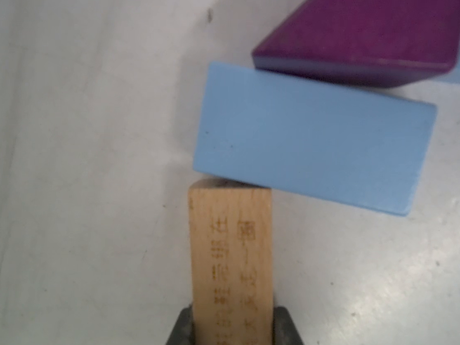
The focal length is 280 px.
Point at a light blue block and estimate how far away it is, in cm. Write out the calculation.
Location: (303, 136)
Endpoints: (201, 114), (422, 161)
Size in the image = √((422 - 201)² + (161 - 114)²) = 226 px
Real size ≈ 5.5 cm
Depth = focal length × real size / size in the image = 280 × 5.5 / 226 = 6.8 cm
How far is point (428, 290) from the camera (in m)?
0.09
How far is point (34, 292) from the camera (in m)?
0.10
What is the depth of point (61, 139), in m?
0.09
